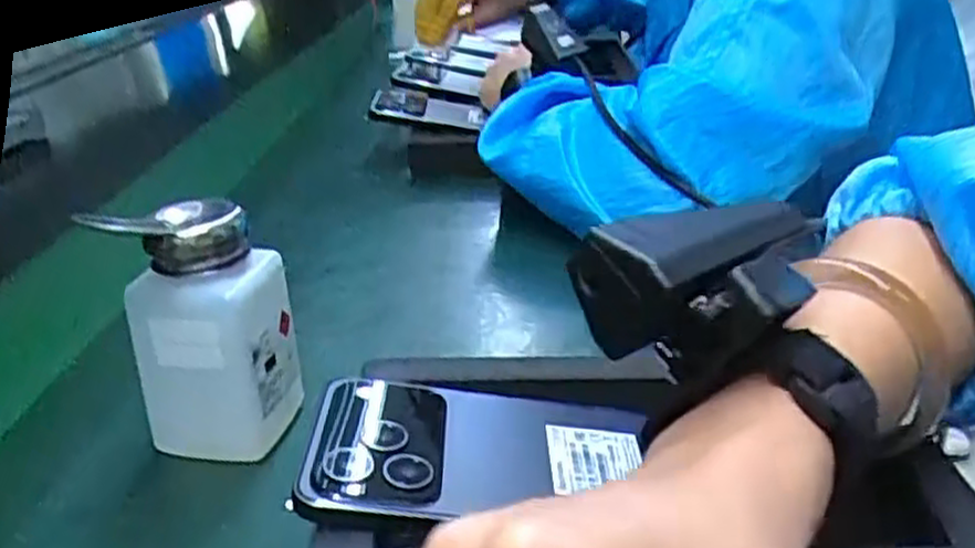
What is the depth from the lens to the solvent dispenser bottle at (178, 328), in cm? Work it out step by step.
Opposite edges: (164, 206), (258, 462)
Real span across the line of sight ≈ 11.6 cm
Span in pixels = √((258 - 164)² + (462 - 206)²) = 273 px
Focal length ≈ 840 px
Distance from the camera = focal length × real span / span in pixels = 840 × 11.6 / 273 = 35.7 cm
